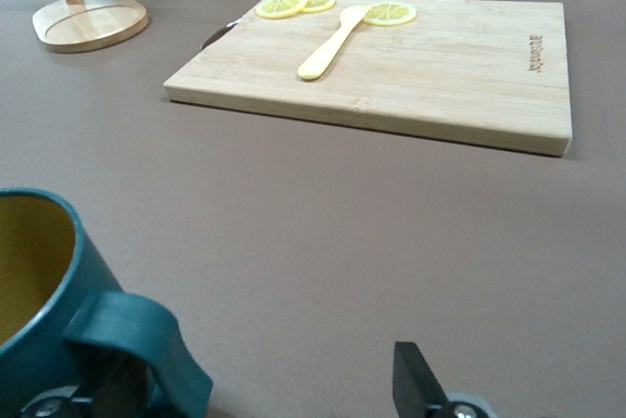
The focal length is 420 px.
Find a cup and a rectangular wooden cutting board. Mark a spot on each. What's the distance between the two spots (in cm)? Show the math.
Cup: pixel (41, 320), depth ≈ 11.2 cm
Rectangular wooden cutting board: pixel (473, 73), depth ≈ 34.2 cm
Gap across the image ≈ 25.4 cm
Depth gap = 34.2 - 11.2 = 23.0 cm
Straight-line distance = √(gap across the image² + depth gap²) = √(25.4² + 23.0²) = 34.3 cm
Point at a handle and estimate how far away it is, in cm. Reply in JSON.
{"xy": [122, 320], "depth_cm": 12.5}
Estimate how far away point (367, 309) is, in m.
0.22
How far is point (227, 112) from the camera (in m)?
0.37
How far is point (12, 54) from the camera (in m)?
0.52
